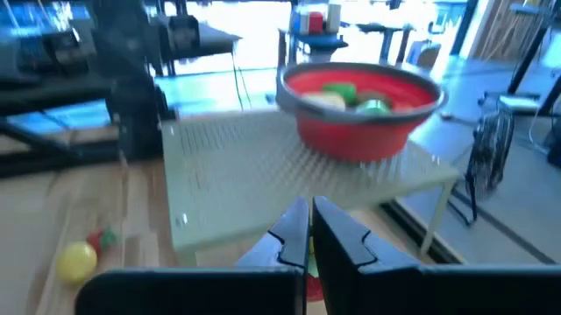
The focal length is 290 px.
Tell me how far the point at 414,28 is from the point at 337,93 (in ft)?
8.66

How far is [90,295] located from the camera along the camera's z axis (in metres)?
0.04

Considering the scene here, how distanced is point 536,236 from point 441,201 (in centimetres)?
172.1

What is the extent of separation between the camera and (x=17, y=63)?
784mm

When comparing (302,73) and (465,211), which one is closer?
(302,73)

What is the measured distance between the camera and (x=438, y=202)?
0.36 m

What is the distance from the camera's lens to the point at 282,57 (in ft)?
8.02

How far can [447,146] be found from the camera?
90.74 inches

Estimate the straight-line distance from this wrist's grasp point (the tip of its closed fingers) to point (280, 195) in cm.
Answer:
17.5

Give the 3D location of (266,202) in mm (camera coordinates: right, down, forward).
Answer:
(-19, 43, 273)

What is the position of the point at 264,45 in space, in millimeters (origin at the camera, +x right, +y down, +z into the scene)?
(-272, -1418, 3565)

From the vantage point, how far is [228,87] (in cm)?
326.9

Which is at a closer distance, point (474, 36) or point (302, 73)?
point (302, 73)

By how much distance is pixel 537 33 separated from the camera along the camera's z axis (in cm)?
268.6

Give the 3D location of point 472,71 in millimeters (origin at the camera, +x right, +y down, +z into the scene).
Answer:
(2748, -1268, 4128)

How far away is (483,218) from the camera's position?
1.64 meters

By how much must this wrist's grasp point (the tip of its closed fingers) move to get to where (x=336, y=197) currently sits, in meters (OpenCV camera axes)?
(0.040, 0.021, 0.174)

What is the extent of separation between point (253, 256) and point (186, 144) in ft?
1.04

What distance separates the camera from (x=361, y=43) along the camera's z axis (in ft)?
11.51

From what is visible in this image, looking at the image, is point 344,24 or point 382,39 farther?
point 382,39

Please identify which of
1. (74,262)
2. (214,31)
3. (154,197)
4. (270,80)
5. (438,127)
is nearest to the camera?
(74,262)

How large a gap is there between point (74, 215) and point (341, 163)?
1.403 ft

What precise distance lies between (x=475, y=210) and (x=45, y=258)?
6.157ft

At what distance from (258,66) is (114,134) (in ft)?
10.64

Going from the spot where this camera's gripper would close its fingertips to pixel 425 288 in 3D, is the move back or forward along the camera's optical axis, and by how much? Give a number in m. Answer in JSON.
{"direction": "back", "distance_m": 0.074}

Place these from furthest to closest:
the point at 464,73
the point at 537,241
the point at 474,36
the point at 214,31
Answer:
the point at 474,36 > the point at 464,73 > the point at 537,241 > the point at 214,31

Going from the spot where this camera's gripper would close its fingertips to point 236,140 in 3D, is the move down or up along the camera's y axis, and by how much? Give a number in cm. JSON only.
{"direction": "up", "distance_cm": 4.0}
